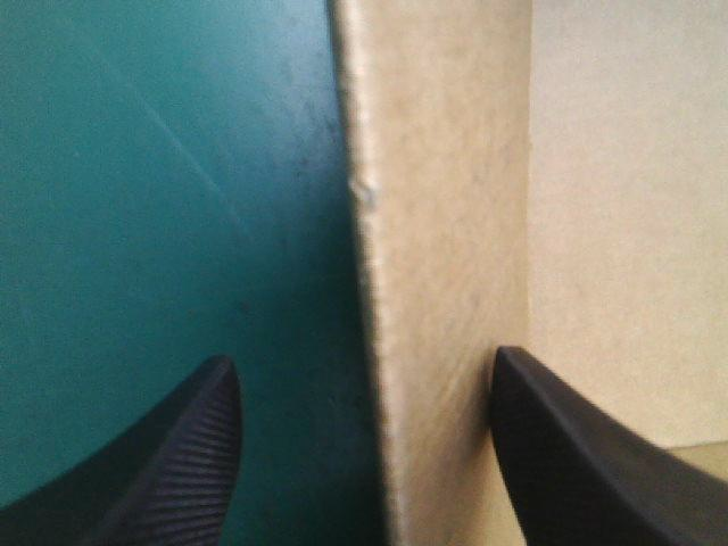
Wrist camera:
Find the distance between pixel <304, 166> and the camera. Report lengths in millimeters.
Estimated at 202mm.
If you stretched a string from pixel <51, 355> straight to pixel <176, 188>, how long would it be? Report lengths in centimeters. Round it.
Around 8cm, point to point.
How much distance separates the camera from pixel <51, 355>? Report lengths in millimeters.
About 210mm from the camera.
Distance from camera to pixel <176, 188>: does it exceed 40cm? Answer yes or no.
No.
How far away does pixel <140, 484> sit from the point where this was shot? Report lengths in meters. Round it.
About 0.07m.
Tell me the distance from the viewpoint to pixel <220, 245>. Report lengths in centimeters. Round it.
Around 20cm.
